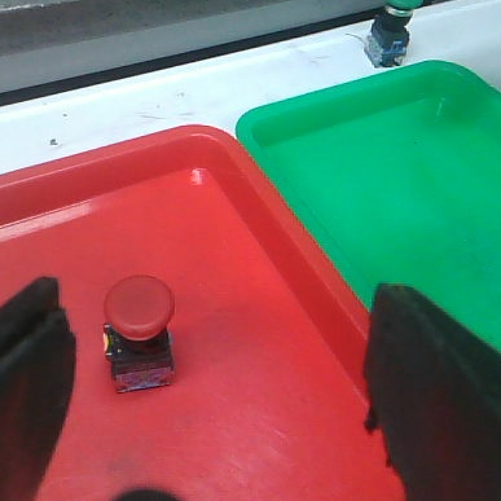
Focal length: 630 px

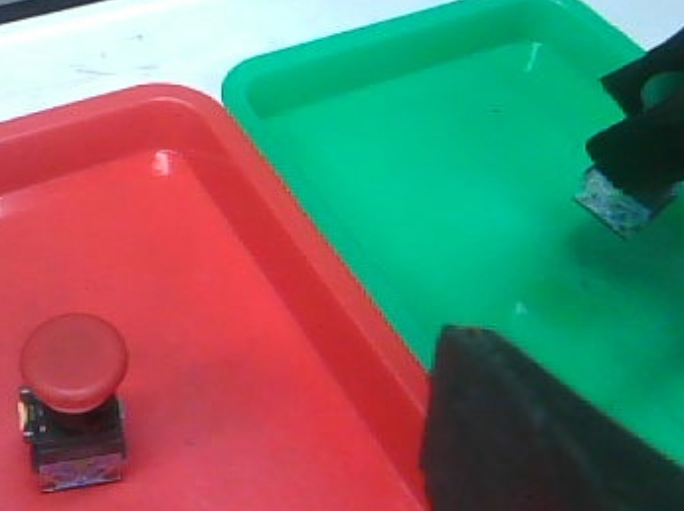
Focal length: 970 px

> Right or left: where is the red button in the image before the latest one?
Left
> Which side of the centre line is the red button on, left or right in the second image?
Left
